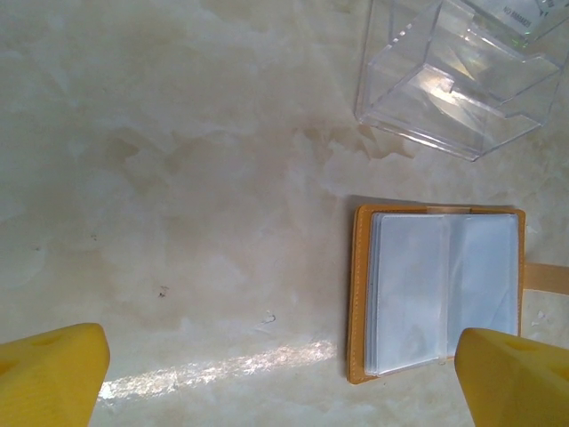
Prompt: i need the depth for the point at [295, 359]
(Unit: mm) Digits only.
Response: 191

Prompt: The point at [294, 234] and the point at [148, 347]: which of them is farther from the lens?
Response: point at [294, 234]

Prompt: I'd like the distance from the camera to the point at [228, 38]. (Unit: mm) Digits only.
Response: 171

